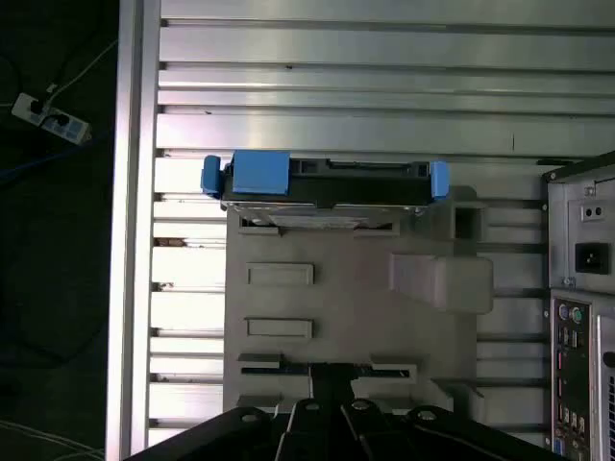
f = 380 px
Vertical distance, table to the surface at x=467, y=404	2.3 centimetres.
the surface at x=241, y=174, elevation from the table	15.9 centimetres.
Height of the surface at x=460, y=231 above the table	1.5 centimetres.
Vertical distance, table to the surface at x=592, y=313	5.4 centimetres.
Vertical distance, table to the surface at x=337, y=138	0.0 centimetres.
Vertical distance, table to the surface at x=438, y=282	14.2 centimetres.
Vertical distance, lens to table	33.8 centimetres.
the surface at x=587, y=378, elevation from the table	4.8 centimetres.
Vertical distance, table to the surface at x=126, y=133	0.0 centimetres.
